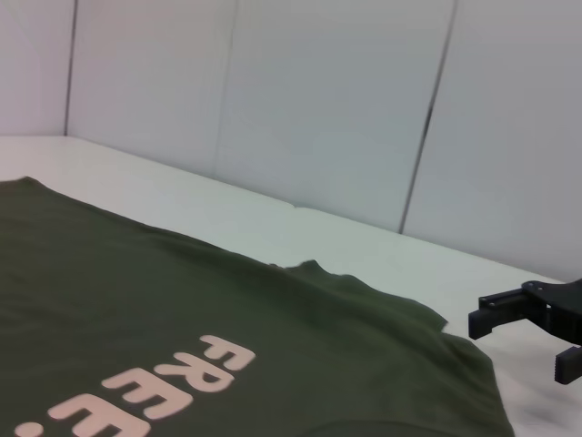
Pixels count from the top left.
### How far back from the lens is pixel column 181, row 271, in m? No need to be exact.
around 0.55 m

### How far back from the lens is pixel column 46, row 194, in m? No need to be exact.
around 0.73 m

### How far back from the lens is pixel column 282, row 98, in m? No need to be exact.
around 0.93 m

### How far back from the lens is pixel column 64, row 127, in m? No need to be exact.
around 1.17 m

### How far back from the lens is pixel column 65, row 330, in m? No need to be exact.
around 0.40 m

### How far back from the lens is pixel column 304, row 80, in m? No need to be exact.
around 0.91 m

